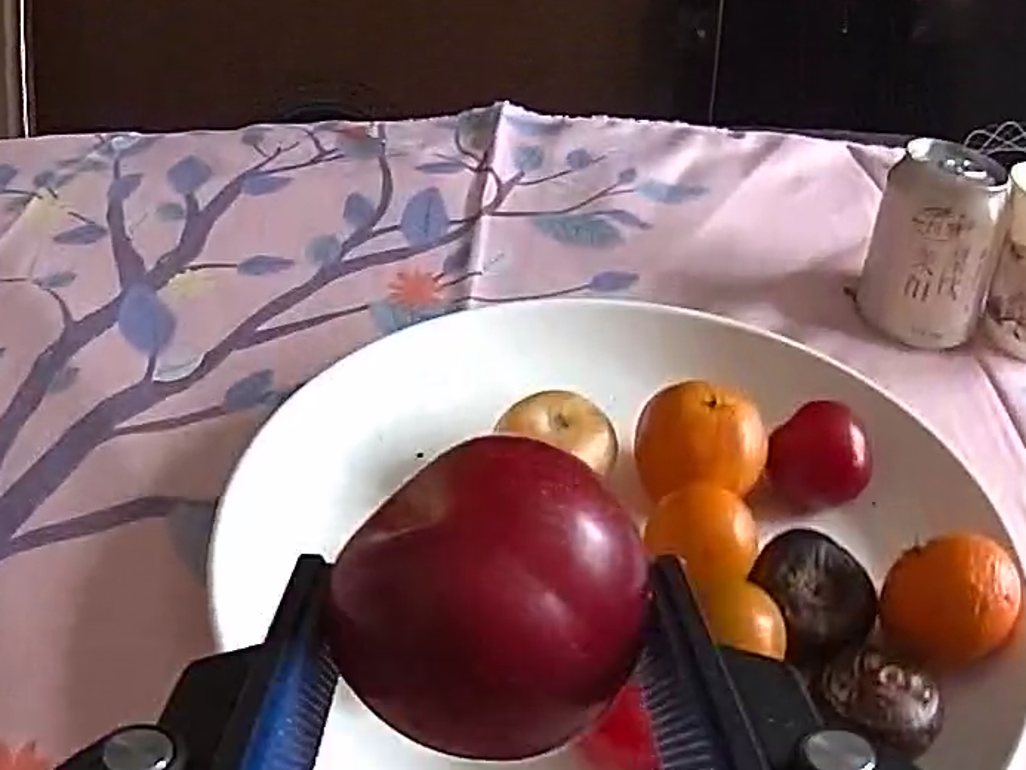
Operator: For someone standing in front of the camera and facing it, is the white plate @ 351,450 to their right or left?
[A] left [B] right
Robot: [B] right
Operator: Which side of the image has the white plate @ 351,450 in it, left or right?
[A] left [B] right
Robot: [A] left
